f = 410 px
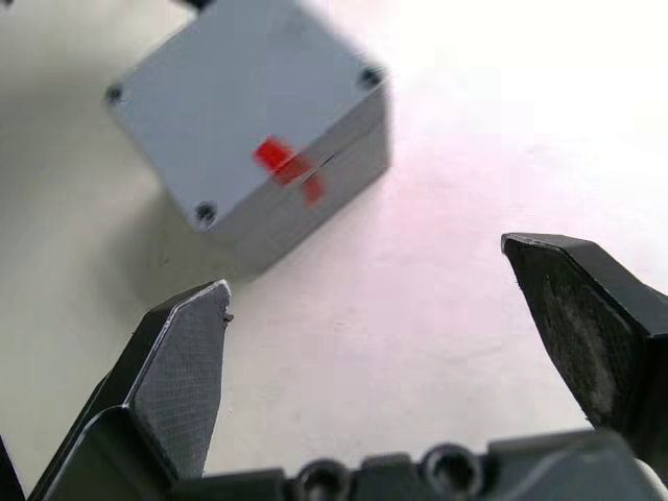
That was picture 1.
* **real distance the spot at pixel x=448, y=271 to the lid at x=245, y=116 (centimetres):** 9.5
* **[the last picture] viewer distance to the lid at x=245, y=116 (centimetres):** 12.4
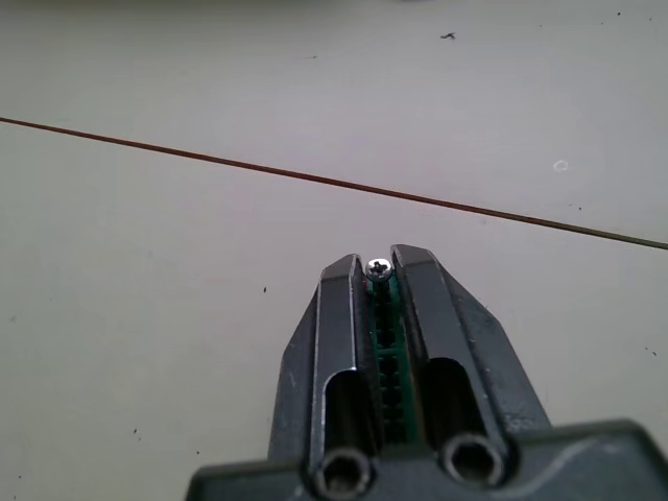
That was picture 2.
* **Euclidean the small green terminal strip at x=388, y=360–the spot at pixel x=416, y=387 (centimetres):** 2.0
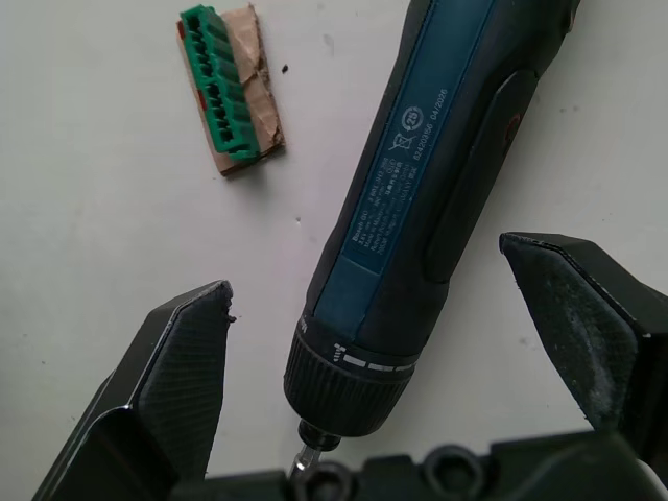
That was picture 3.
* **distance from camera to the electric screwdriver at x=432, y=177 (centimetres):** 10.0
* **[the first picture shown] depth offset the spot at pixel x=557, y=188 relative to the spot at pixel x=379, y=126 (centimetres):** 2.2
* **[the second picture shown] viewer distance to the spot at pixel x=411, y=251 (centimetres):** 9.1
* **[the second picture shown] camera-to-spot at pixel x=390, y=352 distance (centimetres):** 8.4
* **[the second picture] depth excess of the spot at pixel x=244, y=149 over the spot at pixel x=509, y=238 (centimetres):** 3.9
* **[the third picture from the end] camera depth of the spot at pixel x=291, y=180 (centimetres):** 13.1
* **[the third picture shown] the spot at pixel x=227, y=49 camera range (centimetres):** 12.9
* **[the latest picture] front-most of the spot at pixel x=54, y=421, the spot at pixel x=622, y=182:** spot at pixel x=622, y=182
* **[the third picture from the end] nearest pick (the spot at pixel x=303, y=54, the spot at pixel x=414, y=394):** spot at pixel x=303, y=54
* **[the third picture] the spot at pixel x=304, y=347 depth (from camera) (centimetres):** 11.3
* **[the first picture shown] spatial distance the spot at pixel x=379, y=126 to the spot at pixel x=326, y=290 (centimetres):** 6.7
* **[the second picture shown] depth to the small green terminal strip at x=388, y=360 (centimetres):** 8.4
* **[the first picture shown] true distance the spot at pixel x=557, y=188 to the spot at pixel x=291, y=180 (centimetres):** 11.0
